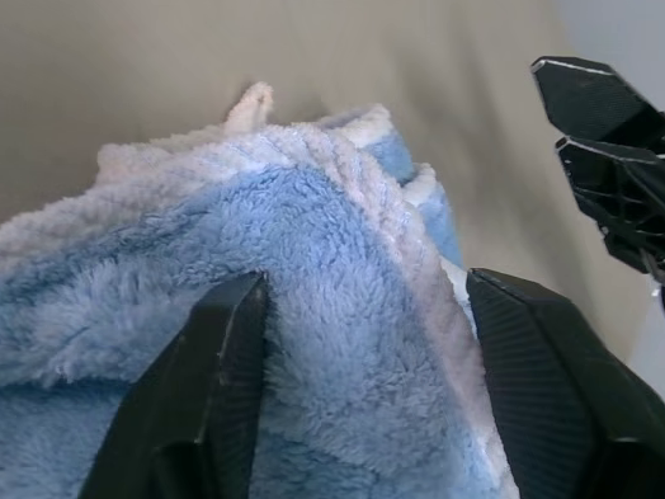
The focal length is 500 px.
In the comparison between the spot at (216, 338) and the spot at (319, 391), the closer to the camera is the spot at (216, 338).
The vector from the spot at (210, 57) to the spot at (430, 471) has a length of one hundred thirty-four millimetres.
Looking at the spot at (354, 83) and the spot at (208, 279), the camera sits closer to the spot at (208, 279).
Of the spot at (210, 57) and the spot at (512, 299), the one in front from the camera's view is the spot at (512, 299).
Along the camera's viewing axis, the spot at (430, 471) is ninety-eight millimetres out.
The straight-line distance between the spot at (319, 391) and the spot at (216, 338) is thirty-one millimetres.
